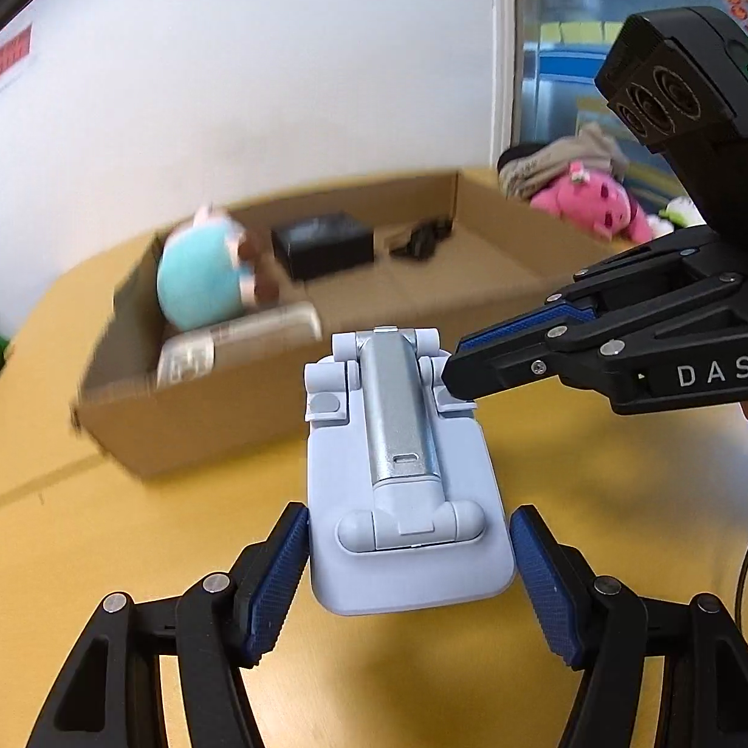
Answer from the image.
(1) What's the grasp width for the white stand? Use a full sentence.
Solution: The physical width of the white stand comes out to 5.9cm.
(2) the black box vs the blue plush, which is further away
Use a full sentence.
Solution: Depth comparison of the black box and the blue plush: the farther is the black box.
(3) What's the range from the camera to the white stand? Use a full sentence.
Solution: The distance between the lens and the white stand is 9.7cm.
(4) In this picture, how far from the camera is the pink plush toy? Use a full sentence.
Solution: Measured from the camera, the pink plush toy is 48.8cm away.
